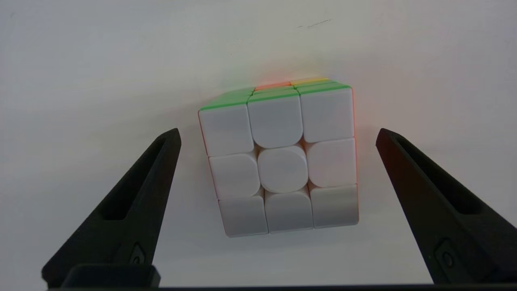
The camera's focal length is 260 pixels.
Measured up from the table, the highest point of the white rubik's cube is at 6 centimetres.
